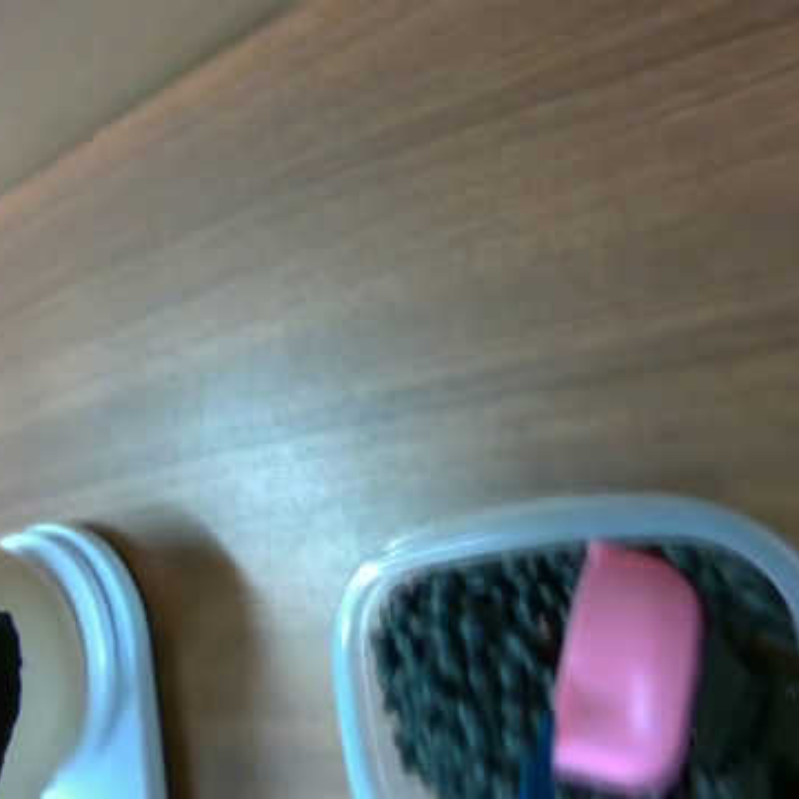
sideways and up-down gripper shift to the pink scoop - right 74 millimetres, down 91 millimetres
TCP approach distance the pink scoop - 84 millimetres
